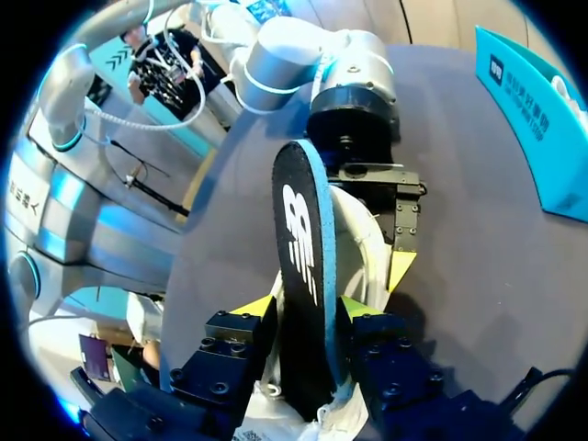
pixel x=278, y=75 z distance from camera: 0.21 metres.
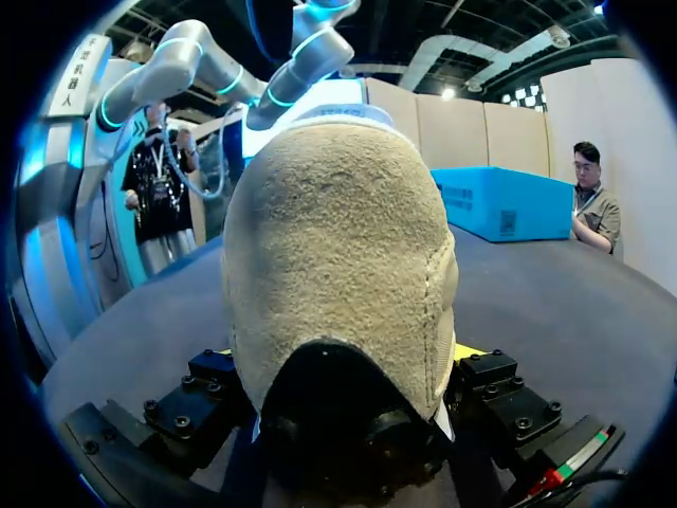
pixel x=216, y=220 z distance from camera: 2.20 metres.
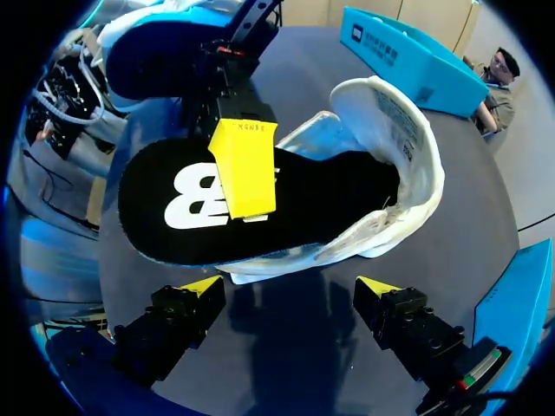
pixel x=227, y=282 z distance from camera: 0.19 metres.
